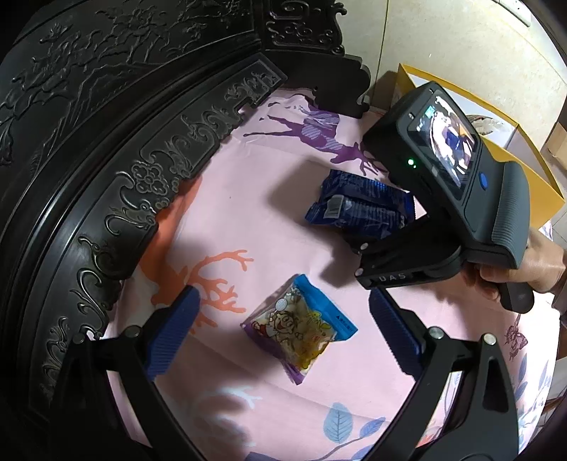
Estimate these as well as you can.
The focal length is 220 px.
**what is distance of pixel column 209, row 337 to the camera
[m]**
around 0.18 m

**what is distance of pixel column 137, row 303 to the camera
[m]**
around 0.19 m

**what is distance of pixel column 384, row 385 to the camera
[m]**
around 0.15 m

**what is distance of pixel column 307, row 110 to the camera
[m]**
around 0.36 m

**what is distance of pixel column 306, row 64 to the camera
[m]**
around 0.30 m

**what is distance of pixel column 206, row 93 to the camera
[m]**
around 0.22 m

